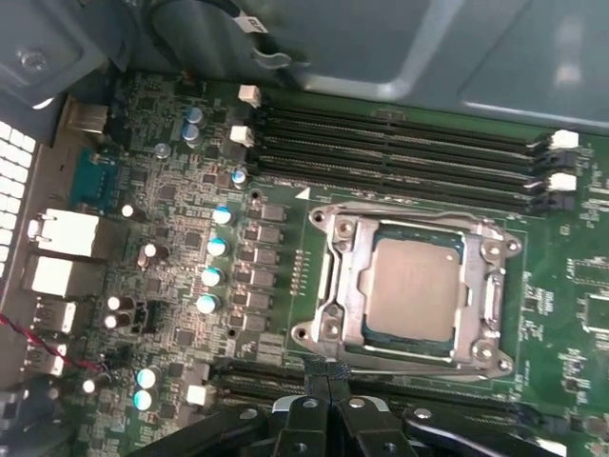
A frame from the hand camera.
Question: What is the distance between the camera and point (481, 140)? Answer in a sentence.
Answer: In this image, the depth of point (481, 140) is roughly 0.188m.

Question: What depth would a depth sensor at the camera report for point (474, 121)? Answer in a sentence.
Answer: Point (474, 121) is at a depth of 0.191m.

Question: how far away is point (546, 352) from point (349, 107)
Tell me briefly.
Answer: Straight-line distance, point (349, 107) to point (546, 352): 0.153m.

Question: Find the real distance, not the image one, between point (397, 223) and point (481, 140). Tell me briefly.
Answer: Straight-line distance, point (397, 223) to point (481, 140): 0.061m.

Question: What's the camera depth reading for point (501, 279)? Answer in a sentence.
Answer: From the viewpoint of this photo, point (501, 279) is 0.176m away.

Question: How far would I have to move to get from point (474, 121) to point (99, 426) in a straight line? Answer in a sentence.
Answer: The actual distance between point (474, 121) and point (99, 426) is close to 0.234m.

